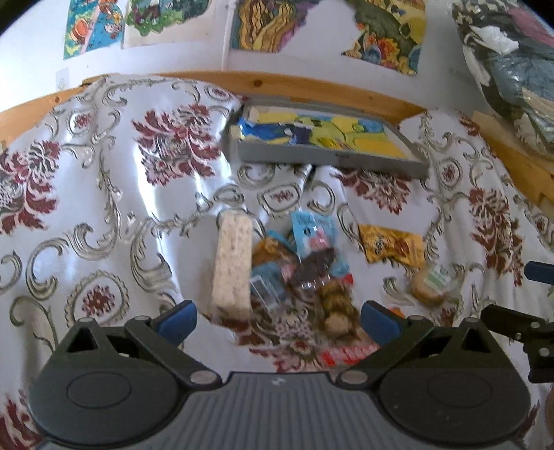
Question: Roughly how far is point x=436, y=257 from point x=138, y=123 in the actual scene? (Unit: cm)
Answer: Somewhere around 50.4 centimeters.

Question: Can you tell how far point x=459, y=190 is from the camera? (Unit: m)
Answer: Around 0.380 meters.

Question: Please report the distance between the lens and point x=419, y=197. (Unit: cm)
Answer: The depth is 39.3 centimeters.

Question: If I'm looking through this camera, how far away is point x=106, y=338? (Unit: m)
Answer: Roughly 0.068 meters from the viewpoint.

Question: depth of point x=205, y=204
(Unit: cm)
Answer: It's about 32.5 centimeters away.

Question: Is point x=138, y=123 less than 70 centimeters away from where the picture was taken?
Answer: yes

